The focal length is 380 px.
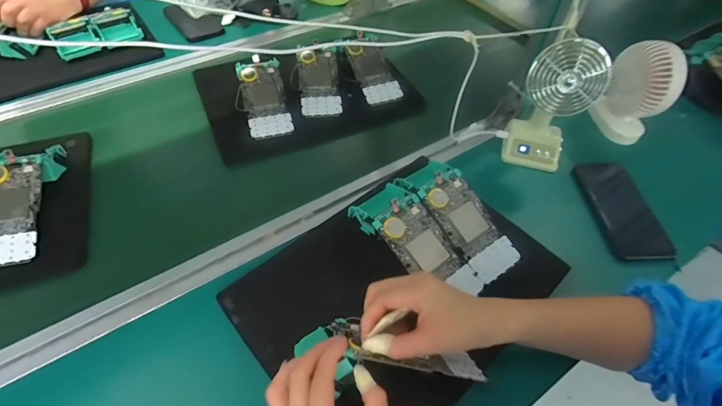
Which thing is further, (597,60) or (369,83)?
(369,83)

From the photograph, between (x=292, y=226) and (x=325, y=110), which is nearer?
(x=292, y=226)

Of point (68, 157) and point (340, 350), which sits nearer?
point (340, 350)

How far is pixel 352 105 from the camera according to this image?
0.664m

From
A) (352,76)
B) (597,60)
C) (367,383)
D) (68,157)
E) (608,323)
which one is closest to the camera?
(367,383)

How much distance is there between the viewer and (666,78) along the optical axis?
56.2 cm

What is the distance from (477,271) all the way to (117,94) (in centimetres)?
69.3

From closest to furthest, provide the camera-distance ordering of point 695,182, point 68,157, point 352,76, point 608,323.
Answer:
point 608,323 < point 68,157 < point 352,76 < point 695,182

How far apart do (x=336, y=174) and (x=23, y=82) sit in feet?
1.940

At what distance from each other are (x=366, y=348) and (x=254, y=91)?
1.521ft

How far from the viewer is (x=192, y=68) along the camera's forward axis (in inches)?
27.81

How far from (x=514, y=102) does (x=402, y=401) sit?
495 mm

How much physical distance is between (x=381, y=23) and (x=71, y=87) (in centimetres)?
63.2

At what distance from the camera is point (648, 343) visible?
0.346 m

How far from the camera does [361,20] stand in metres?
0.867

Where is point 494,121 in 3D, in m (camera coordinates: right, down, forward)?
(0.229, -0.141, 0.657)

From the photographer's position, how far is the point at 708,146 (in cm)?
70.8

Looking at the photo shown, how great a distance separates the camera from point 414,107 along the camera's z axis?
2.202 ft

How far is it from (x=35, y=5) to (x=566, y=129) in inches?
39.03

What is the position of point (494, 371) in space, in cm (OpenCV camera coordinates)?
(13.5, 17.0, 38.7)

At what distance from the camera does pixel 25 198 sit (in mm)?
477

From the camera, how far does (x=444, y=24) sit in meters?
1.028

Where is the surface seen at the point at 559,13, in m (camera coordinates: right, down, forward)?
(0.310, -0.296, 0.597)
